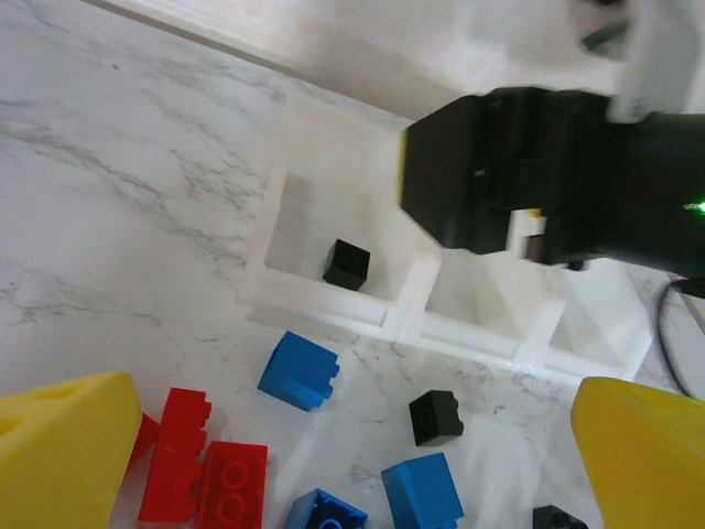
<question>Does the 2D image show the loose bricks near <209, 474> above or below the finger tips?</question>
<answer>below</answer>
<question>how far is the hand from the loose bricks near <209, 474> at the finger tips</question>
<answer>approximately 17.1 cm</answer>
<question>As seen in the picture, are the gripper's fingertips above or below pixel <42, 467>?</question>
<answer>above</answer>
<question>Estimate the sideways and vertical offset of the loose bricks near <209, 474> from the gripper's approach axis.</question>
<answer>left 7.7 cm / down 13.5 cm</answer>
